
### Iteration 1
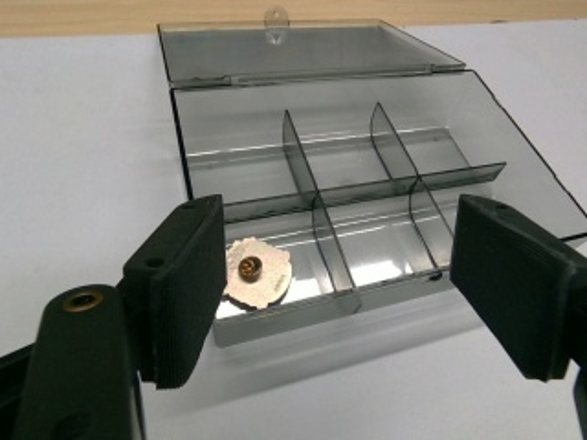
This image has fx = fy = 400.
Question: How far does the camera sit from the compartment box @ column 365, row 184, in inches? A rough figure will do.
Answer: About 8 inches

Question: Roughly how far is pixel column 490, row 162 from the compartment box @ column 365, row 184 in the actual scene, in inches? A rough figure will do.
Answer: About 4 inches

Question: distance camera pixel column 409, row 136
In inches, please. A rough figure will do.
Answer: About 10 inches


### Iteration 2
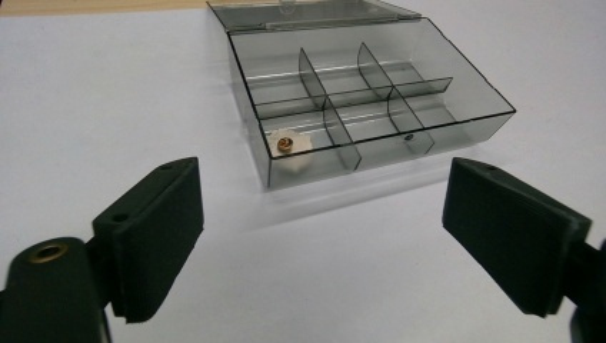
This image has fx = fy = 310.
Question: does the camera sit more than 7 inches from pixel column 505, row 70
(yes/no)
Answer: Yes

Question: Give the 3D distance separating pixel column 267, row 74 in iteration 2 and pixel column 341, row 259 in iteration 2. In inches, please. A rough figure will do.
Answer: About 7 inches

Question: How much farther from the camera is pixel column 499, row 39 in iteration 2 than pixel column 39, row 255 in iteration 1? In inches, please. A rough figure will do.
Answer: 7 inches

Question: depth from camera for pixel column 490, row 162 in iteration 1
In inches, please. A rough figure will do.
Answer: About 9 inches

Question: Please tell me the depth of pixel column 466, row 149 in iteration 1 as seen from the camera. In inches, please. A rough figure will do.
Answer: About 10 inches

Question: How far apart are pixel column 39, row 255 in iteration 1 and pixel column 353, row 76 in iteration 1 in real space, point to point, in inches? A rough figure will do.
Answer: About 7 inches

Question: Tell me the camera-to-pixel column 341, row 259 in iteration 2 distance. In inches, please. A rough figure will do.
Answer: About 7 inches

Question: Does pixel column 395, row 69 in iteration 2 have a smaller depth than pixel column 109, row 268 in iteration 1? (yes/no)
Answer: No

